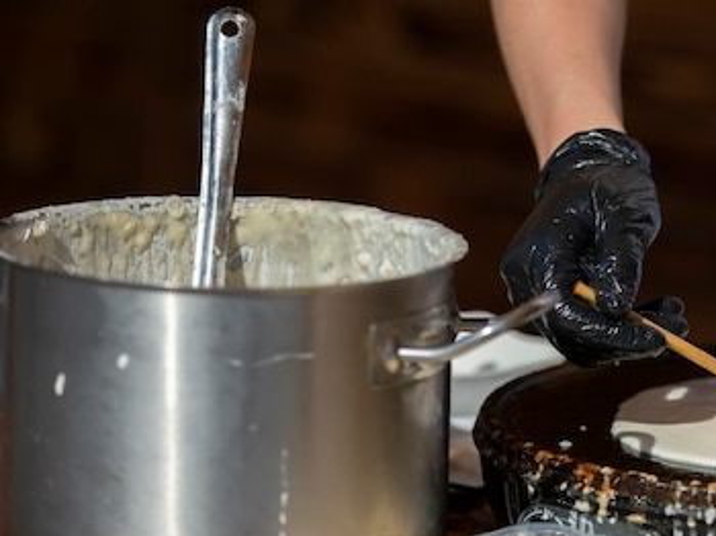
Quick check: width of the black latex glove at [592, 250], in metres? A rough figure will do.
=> 0.09 m
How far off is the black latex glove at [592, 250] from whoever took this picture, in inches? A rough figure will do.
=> 69 in
